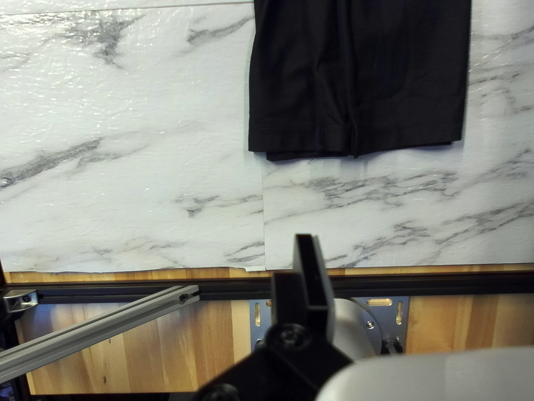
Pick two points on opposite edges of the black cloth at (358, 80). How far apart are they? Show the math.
Physical size ≈ 21.0 cm
Endpoints: (249, 80), (466, 80)
Apparent size = 466 - 249 = 217 px
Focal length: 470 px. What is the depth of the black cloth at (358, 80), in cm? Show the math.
Depth = focal length · physical size / apparent size = 470 · 21.0 / 217 = 45.5 cm
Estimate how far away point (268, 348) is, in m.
0.105
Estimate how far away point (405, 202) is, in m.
0.510
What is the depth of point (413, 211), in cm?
51.3
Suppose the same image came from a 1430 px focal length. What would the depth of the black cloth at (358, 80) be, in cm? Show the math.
Depth = focal length · physical size / apparent size = 1430 · 21.0 / 217 = 138.4 cm
